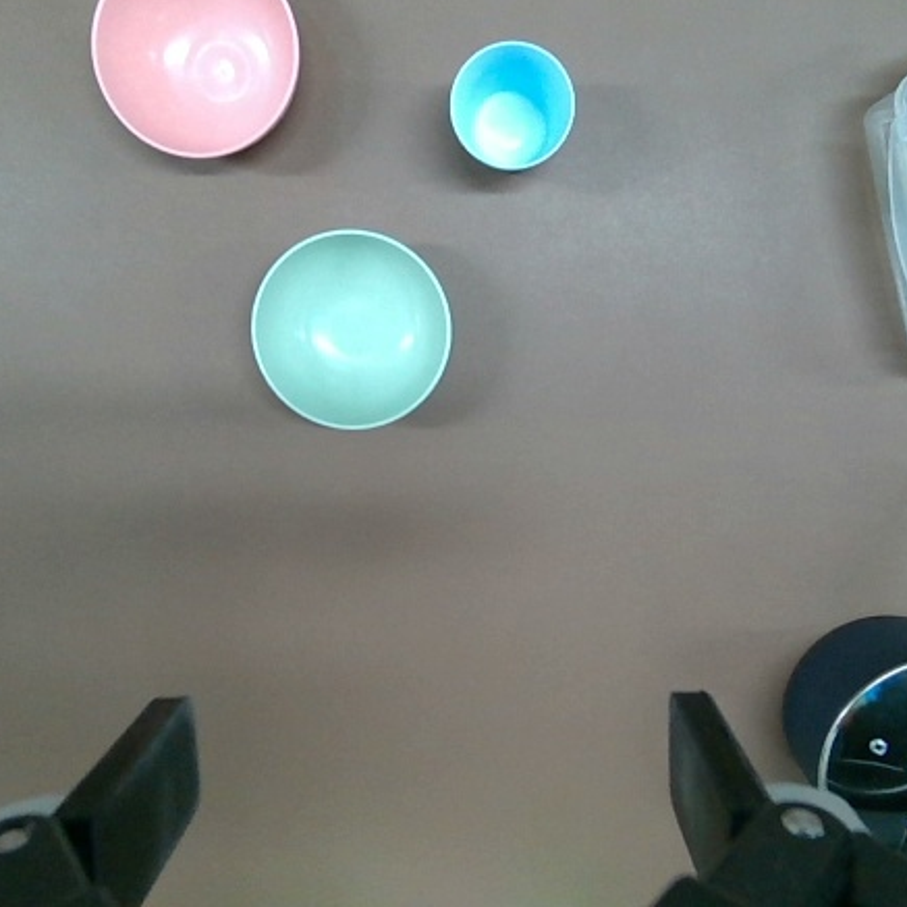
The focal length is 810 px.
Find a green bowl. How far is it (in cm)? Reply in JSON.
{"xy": [351, 316], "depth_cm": 59.0}
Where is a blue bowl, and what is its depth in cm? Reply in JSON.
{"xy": [513, 96], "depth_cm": 57.6}
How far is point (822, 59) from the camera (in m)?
0.571
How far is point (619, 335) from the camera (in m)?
0.602
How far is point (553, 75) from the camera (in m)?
0.540
